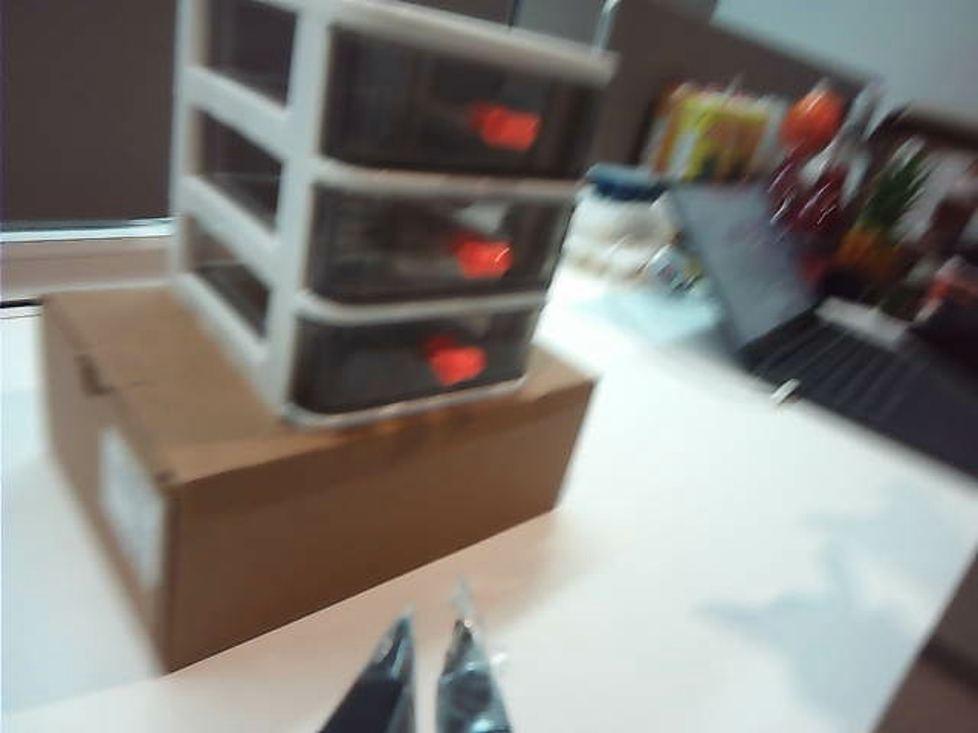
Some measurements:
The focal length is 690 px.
what's the side-to-side gap from the fingers to the box located at (239, 519)
Round it. Answer in a sentence.

Measured sideways from the fingers, the position of the box located at (239, 519) is 9 cm to the left.

